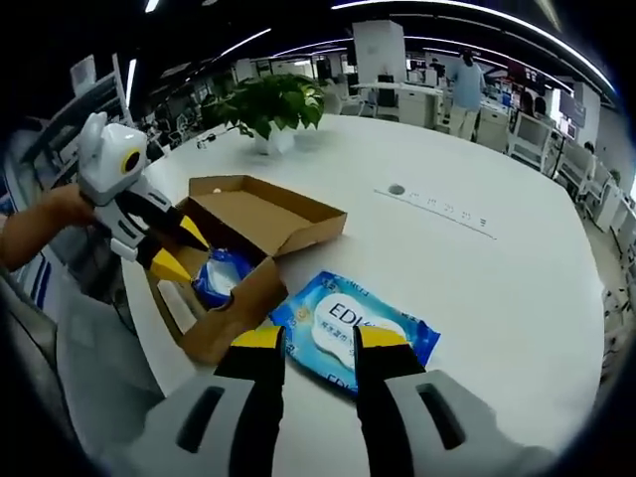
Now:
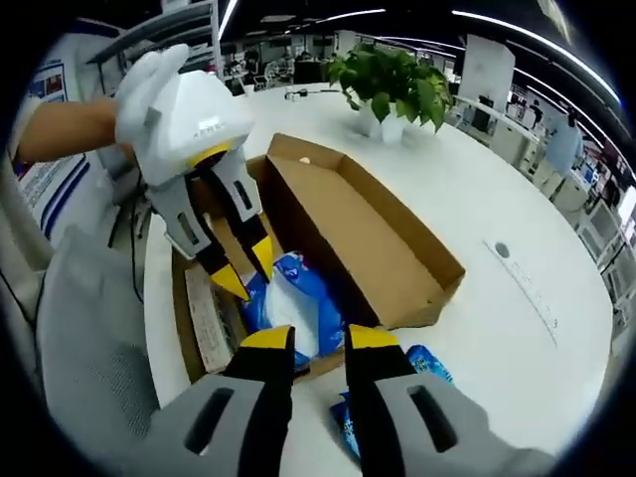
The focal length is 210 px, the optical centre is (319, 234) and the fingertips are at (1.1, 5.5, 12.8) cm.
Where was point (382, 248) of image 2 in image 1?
[277, 224]
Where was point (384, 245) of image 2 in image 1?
[279, 222]
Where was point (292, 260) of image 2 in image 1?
[220, 252]
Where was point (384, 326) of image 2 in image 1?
[271, 256]
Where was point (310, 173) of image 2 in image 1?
[223, 197]
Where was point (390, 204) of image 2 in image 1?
[284, 196]
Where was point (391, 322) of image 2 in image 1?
[275, 252]
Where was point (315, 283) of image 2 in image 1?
[235, 258]
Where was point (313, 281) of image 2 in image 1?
[234, 257]
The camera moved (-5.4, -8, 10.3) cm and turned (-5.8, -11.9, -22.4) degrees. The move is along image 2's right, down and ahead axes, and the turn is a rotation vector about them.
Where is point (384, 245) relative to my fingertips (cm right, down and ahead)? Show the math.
Match in image 1: (279, 222)
Lens distortion: small
Corrected for the turn = (279, 222) rotated by (5.8, 11.9, 22.4) degrees = (333, 195)
Parallax in x = 333 - 384 = -51 px
Pixels from centre = 333 - 319 = 14 px
Depth = (focal length * move right - pixels from centre * move ahead) / parallax = (210 * (-5.4) - 14 * 10.3) / (-51) = (-1134 - 144.2) / (-51) = -1278.2 / (-51) = 25.1 cm
Right of the camera ≈ 8.1 cm
Down from the camera ≈ 1.4 cm
From the fingertips = (right, down, depth) - fingertips = (8.1, 1.4, 25.1) - (1.1, 5.5, 12.8) = (7.0, -4.1, 12.3) cm
Between the fingers? no
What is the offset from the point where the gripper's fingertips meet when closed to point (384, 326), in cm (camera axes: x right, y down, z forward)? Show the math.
Match in image 1: (271, 256)
Lens distortion: too large to triangulate
Depth by eye ≈ 13.9 cm
Right of the camera ≈ 4.8 cm
Down from the camera ≈ 6.8 cm
From the fingertips = (right, down, depth) - fingertips = (4.8, 6.8, 13.9) - (1.1, 5.5, 12.8) = (3.7, 1.3, 1.1) cm
Between the fingers? maybe
